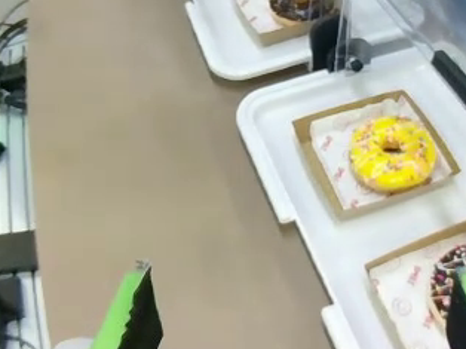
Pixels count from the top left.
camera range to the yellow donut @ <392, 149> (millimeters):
560
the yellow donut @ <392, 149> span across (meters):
0.090
